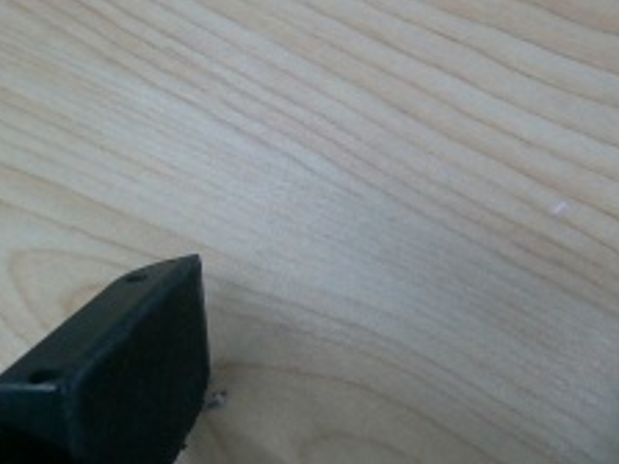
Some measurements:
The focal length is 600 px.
Question: Is point column 128, row 172 set back farther from the camera than point column 606, row 429? Write 1 for yes and 0 for no.
Answer: 1

Question: How far from the camera would you say point column 576, row 418 is?
Answer: 9.3 cm

Question: Report the depth value at point column 103, row 269.
Answer: 11.8 cm

Question: Q: distance between point column 103, row 269 and point column 250, row 440?
Answer: 4.4 cm

